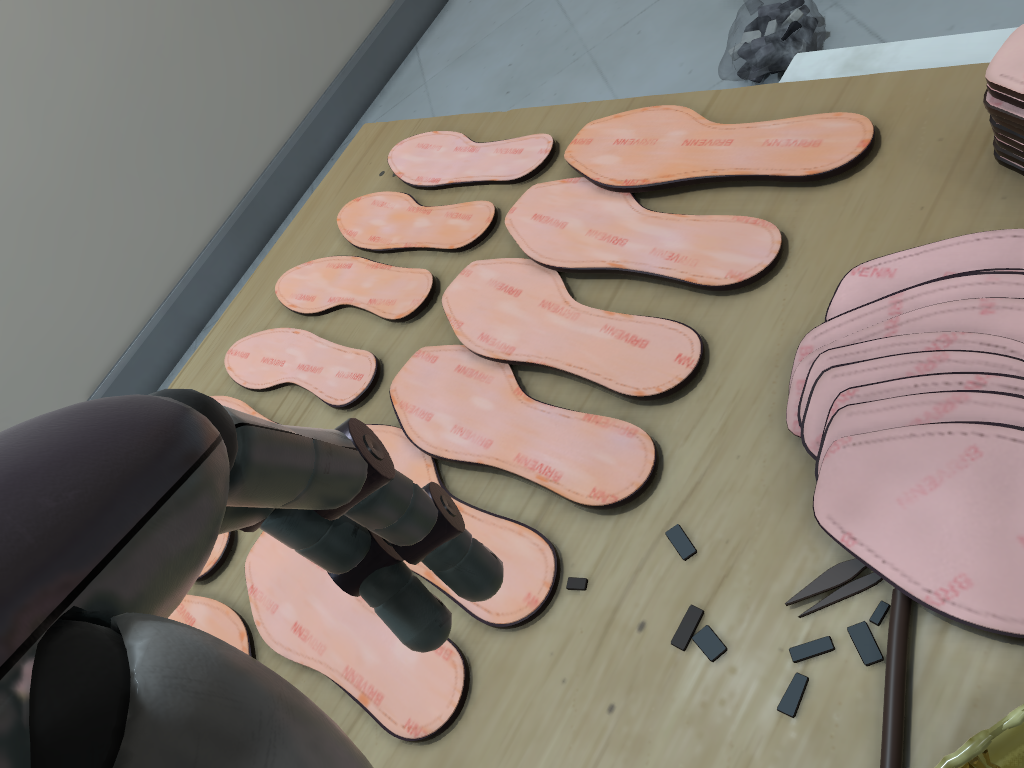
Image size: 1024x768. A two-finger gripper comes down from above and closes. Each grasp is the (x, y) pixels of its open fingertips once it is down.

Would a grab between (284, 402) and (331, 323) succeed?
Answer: Yes

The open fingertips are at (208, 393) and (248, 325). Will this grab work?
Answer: No

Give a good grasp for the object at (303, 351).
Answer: [[277, 396], [320, 329]]

